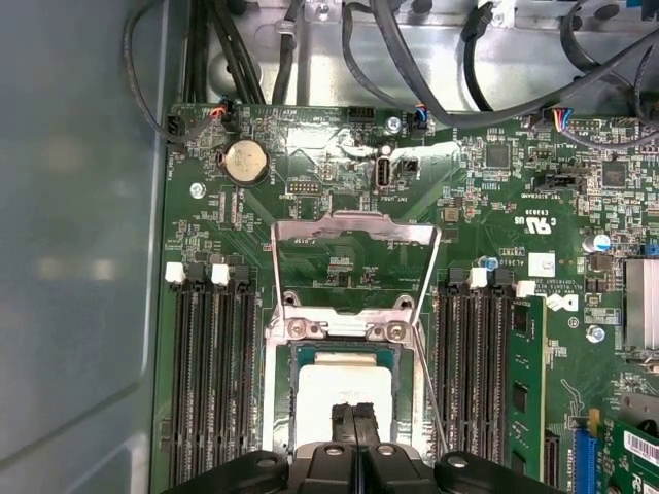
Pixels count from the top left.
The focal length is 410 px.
Tell me how far into the scene the surface at (316,216) sits, measured from the camera.
Answer:
It's about 199 mm away.
How far is it from the surface at (113,214) over to the surface at (189,340)?
Answer:
Around 69 mm.
How far is the surface at (104,320) from me, looking through this camera?
Answer:
Roughly 154 mm.
